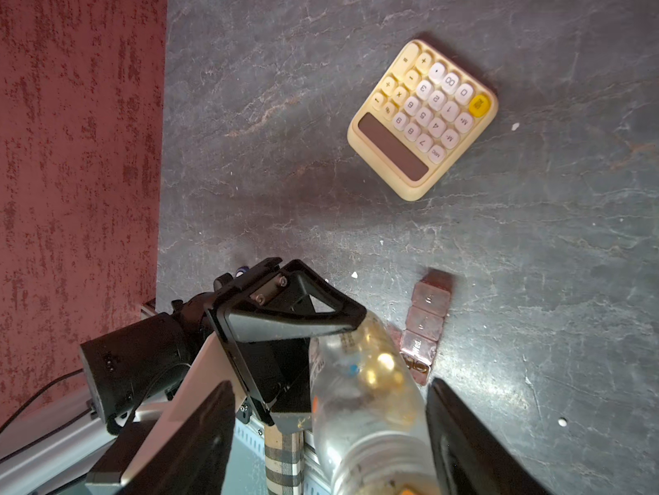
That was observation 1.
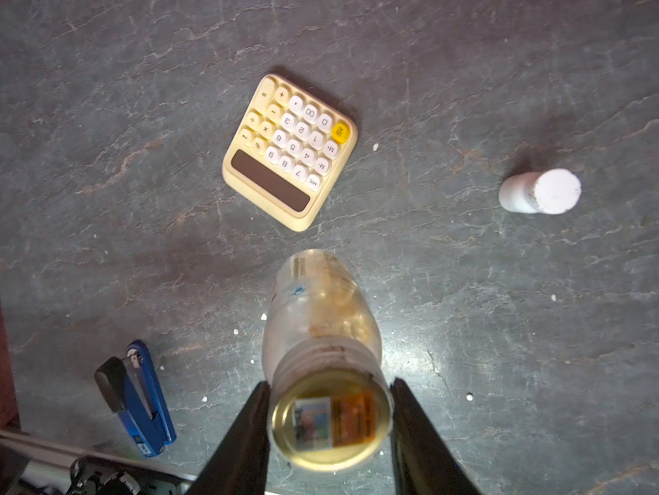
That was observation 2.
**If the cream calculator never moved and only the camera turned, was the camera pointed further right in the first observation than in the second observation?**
no

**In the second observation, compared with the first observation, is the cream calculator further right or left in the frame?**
left

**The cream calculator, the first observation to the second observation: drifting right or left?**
left

